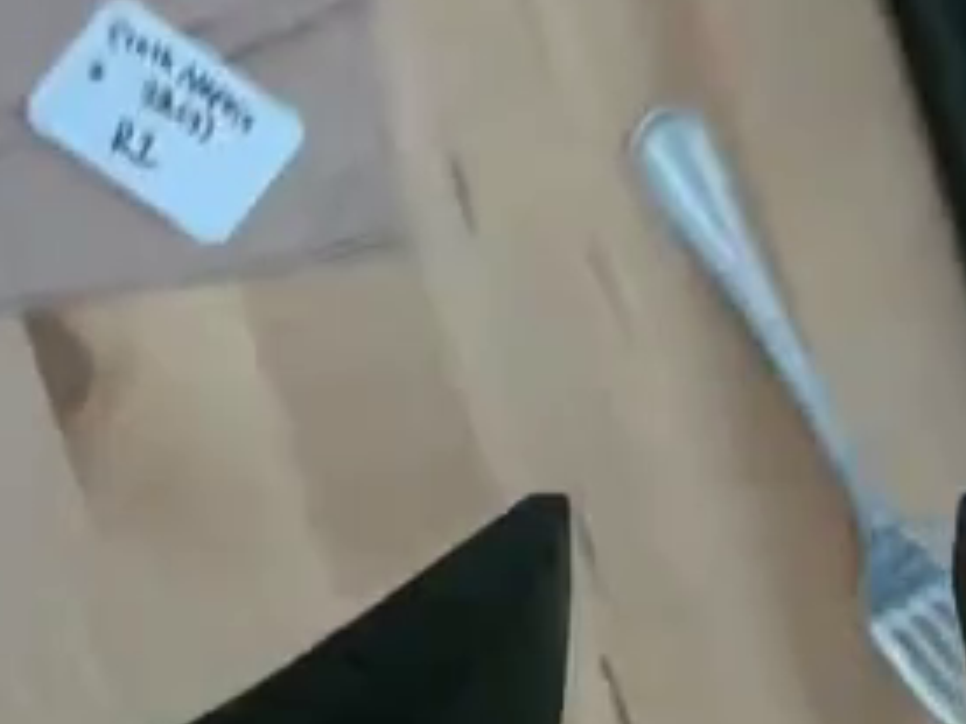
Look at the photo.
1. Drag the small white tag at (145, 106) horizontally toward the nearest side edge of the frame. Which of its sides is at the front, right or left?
Left.
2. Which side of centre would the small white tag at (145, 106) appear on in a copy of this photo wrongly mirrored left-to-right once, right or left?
Right.
